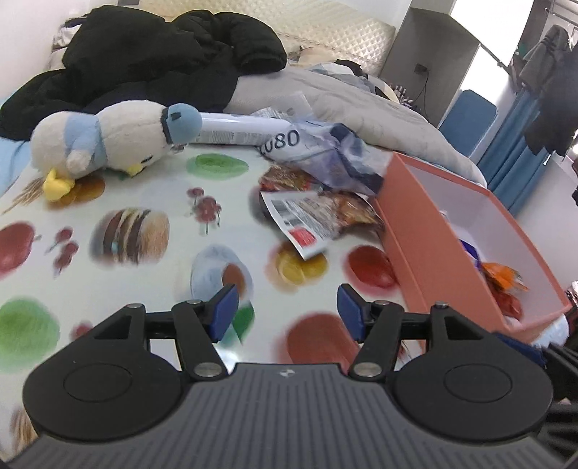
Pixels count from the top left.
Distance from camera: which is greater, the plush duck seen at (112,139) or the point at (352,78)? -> The point at (352,78).
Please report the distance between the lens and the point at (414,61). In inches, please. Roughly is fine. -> 68 inches.
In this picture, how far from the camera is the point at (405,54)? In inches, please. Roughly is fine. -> 66 inches.
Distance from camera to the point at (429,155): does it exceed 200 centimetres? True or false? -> False.
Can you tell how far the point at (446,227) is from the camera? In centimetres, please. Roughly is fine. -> 29 centimetres.
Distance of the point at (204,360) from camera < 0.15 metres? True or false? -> True.
